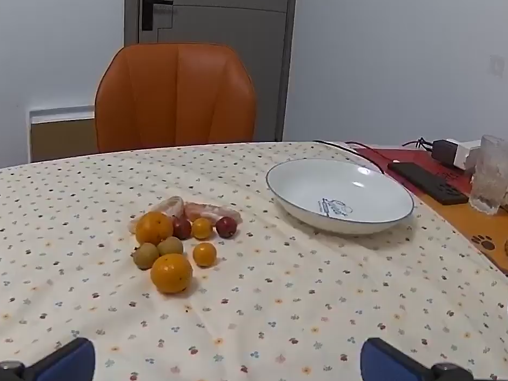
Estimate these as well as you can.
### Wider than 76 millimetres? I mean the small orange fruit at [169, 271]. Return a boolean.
false

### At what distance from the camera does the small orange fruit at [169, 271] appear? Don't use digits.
three hundred seventy-four millimetres

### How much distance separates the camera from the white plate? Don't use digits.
five hundred eighty-two millimetres

